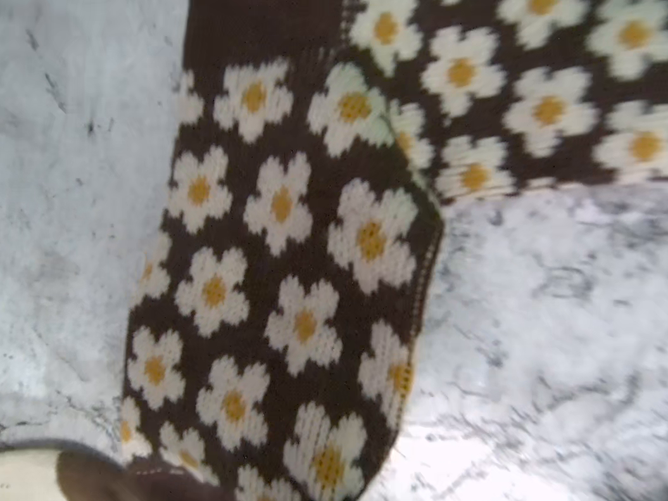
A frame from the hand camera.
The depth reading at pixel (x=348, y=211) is 10.6 cm.
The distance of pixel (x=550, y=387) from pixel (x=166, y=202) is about 12.3 cm.
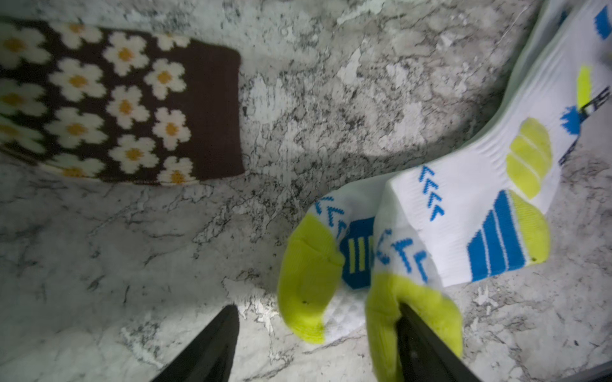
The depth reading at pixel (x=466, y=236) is 14.5 cm.
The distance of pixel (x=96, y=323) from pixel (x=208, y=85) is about 13.4 cm.
